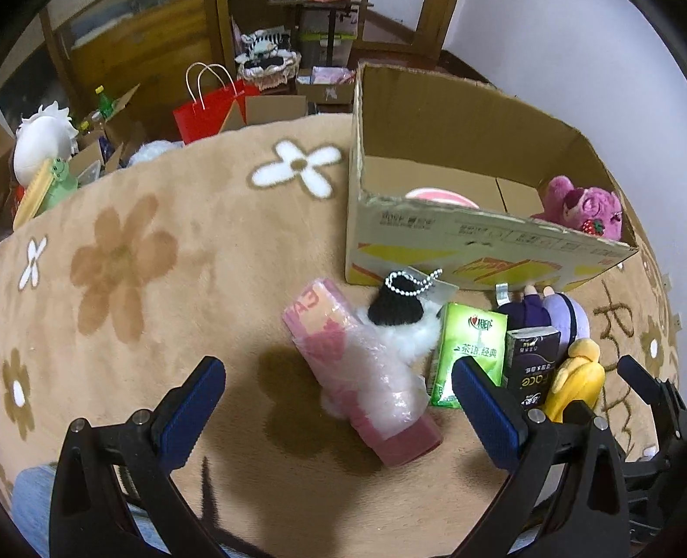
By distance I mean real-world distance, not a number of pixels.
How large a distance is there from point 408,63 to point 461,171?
1753mm

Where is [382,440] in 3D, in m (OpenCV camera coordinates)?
(0.025, 0.099, 0.143)

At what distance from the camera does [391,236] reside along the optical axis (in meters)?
0.13

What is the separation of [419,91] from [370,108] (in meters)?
0.04

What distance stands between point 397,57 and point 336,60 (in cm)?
66.8

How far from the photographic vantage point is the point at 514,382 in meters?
0.15

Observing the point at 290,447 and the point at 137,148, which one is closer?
the point at 290,447

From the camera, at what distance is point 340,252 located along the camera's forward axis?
216mm

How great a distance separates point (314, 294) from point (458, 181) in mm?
198

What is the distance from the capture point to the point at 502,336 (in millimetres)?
166

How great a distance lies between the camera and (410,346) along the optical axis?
0.16m

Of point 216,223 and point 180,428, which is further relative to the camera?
point 216,223

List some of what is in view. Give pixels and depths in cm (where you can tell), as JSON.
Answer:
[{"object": "red paper bag", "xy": [207, 111], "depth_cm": 51.2}, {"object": "tan blanket", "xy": [146, 258], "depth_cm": 19.5}, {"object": "pink plush", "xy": [582, 209]}, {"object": "white plush", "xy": [43, 141]}, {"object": "black tissue pack", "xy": [531, 362], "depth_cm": 15.1}, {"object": "open cardboard box", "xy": [472, 241], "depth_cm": 13.1}]

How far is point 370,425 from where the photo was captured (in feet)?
0.48

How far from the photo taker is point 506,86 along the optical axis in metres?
1.11

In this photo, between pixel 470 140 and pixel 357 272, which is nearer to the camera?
pixel 357 272

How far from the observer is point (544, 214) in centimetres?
17.2

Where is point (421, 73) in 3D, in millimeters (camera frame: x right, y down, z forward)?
(62, -161, 158)
